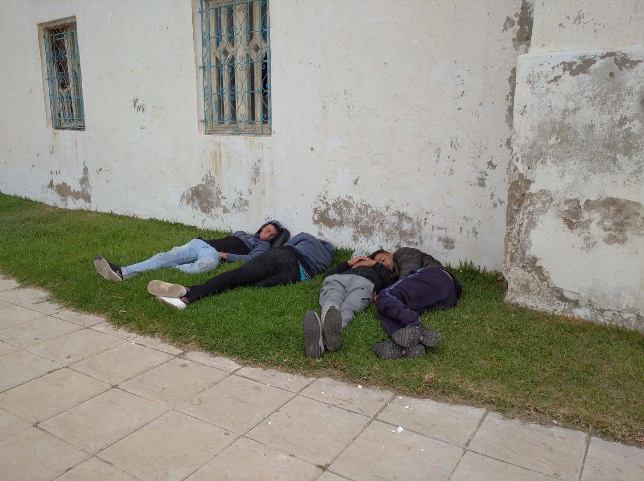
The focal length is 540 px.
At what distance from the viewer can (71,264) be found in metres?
5.36

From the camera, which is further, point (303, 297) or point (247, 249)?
point (247, 249)

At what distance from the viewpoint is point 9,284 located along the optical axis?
5.14 m

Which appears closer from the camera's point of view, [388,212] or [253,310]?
[253,310]

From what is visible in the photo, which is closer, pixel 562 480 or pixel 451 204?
pixel 562 480

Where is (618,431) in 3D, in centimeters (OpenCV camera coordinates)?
(149, 96, 270)

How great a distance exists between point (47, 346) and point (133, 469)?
173 centimetres

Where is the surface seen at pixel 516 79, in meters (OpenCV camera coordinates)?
(1.41, -1.17, 3.89)

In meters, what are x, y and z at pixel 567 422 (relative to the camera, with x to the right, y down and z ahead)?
(1.28, 0.95, 2.80)

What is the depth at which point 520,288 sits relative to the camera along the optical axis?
4.12 meters

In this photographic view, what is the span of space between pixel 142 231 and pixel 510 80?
454 cm

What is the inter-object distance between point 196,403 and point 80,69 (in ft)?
22.0

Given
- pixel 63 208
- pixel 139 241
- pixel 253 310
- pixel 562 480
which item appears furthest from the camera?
pixel 63 208

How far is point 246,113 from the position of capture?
20.9ft

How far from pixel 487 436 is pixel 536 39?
2.72m

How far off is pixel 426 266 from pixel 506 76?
1701 mm

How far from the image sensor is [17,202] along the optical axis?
8812 millimetres

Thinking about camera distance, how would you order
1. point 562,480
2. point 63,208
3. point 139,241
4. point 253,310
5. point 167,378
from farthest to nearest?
1. point 63,208
2. point 139,241
3. point 253,310
4. point 167,378
5. point 562,480

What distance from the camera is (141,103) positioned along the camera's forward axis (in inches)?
282

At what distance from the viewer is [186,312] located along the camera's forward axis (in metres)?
4.12

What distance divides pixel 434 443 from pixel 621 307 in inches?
77.5

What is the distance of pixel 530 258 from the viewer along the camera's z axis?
4.02m

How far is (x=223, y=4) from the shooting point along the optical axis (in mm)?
6234
